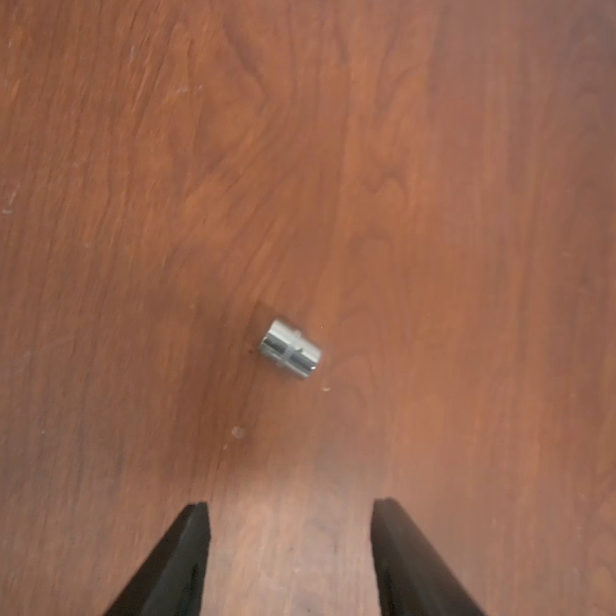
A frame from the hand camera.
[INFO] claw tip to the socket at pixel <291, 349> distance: 62 mm
